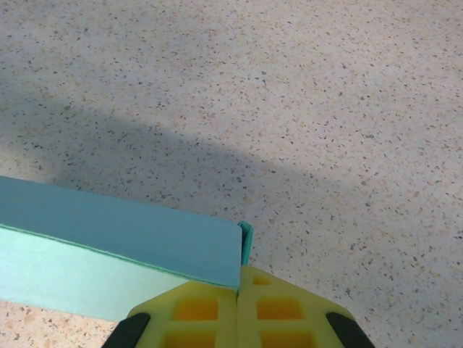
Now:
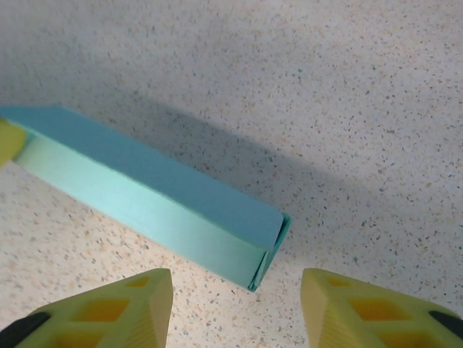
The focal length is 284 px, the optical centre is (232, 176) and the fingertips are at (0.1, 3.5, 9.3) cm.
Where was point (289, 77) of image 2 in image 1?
[253, 80]
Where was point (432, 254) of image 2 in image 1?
[430, 274]
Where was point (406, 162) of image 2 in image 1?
[391, 169]
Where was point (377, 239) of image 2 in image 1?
[370, 263]
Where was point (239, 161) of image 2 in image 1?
[201, 184]
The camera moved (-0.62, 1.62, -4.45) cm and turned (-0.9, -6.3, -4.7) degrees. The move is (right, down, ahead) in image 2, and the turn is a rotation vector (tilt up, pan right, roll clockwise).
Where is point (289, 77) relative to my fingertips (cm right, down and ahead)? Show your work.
Same point in image 1: (253, 80)
Lens distortion: small
Corrected for the turn = (253, 80) rotated by (0.9, 6.3, 4.7) degrees = (293, 77)
Shift in x = 293 - 289 = 4 px, too small to triangulate
Depth by eye: about 29.3 cm
Right of the camera = (x - centre x) * depth / focal length = (289 - 232) * 29.3 / 284 = 5.9 cm
Down from the camera = (y - centre y) * depth / focal length = (77 - 176) * 29.3 / 284 = -10.2 cm
Offset = (right, down, depth) - fingertips = (5.9, -10.2, 29.3) - (0.1, 3.5, 9.3) = (5.8, -13.7, 20.0) cm
Between the fingers? no
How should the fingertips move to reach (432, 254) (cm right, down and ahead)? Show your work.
Same point in image 1: (430, 274)
Lens distortion: small
Corrected for the turn = (430, 274) rotated by (0.9, 6.3, 4.7) degrees = (469, 296)
Shift in y = 296 - 254 = 42 px
Pixels from centre = 296 - 176 = 120 px
Depth = (focal length * move down - pixels from centre * move ahead) / shift = (284 * 1.62 - 120 * (-4.45)) / 42 = (460.08 - (-534)) / 42 = 994.08 / 42 = 23.7 cm
Right of the camera: about 16.9 cm
Down from the camera: about 6.6 cm
Offset = (right, down, depth) - fingertips = (16.9, 6.6, 23.7) - (0.1, 3.5, 9.3) = (16.8, 3.1, 14.4) cm
Between the fingers? no
